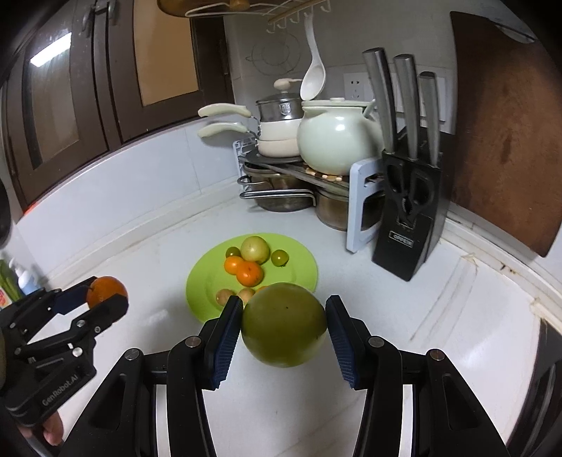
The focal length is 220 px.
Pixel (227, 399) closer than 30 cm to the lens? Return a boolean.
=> true
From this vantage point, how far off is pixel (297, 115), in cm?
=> about 41.7 cm
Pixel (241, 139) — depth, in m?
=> about 0.570 m
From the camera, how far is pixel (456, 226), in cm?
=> about 34.8 cm
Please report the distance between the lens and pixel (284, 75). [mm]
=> about 444 mm
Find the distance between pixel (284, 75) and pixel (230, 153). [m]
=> about 0.268 m
